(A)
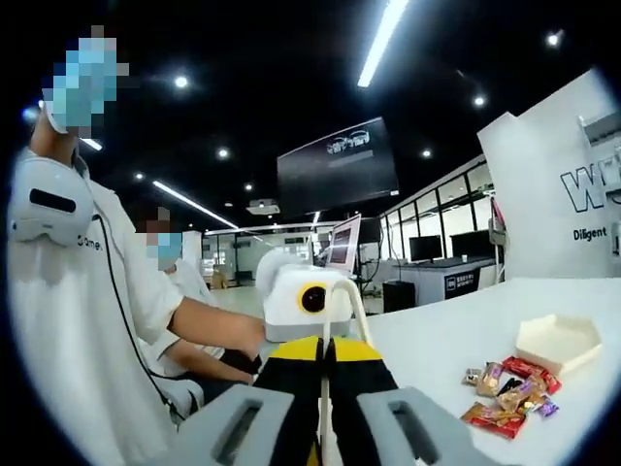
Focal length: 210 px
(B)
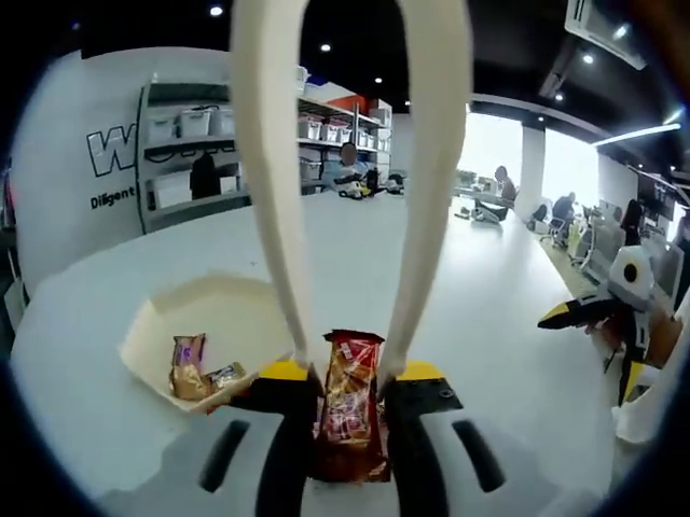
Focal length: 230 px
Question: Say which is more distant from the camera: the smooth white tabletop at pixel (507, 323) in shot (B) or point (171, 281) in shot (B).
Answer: Point (171, 281) in shot (B) is deeper.

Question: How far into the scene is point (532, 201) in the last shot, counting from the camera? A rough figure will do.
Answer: It's about 142 in away.

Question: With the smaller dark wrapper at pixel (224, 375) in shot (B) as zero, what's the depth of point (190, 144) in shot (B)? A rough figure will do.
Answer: 53 in behind.

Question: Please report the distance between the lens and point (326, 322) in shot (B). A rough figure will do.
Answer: Looks like 10 in.

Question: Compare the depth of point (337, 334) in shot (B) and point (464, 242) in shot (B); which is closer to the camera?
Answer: Closer: point (337, 334) in shot (B)

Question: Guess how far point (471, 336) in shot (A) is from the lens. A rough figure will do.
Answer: Roughly 13 in.

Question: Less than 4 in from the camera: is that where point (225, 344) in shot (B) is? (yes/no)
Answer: No

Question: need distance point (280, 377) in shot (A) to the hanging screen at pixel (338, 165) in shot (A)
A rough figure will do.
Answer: Roughly 34 in.

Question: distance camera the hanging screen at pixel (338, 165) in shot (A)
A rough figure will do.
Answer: I'd say 33 in.

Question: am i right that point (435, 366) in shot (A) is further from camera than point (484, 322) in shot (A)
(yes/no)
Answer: No

